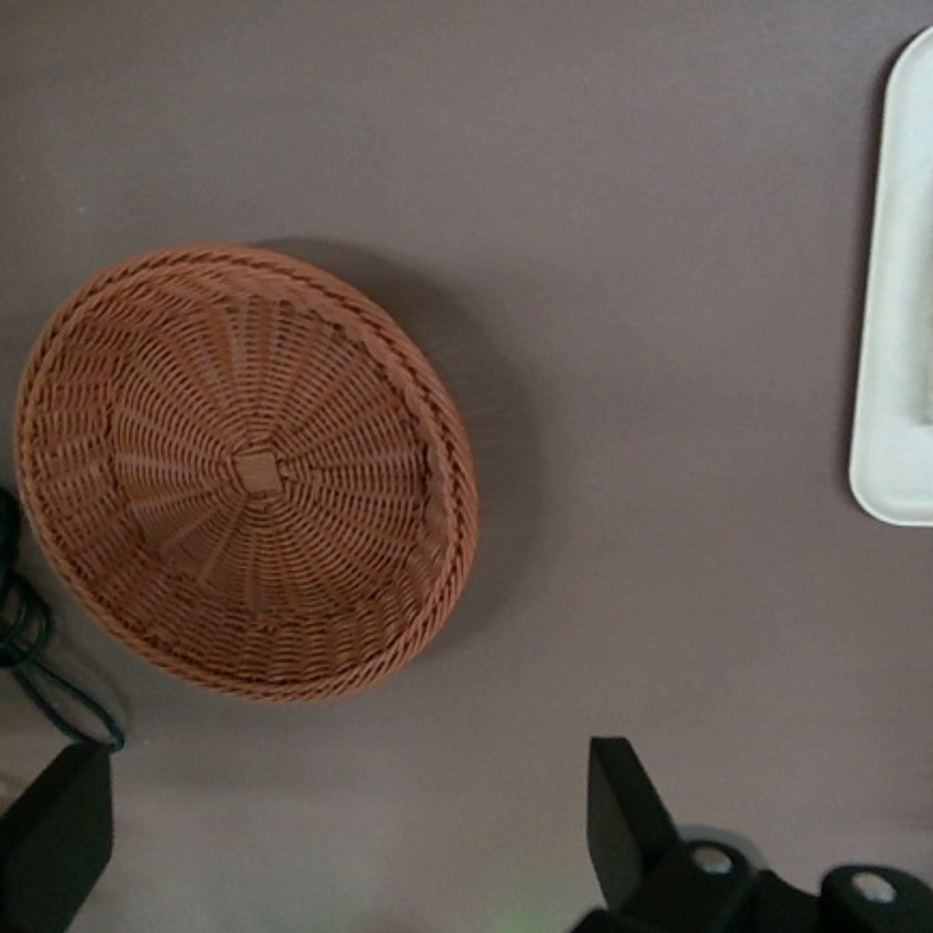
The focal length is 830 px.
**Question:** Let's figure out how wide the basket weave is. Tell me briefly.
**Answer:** For the basket weave, the width is 287 mm.

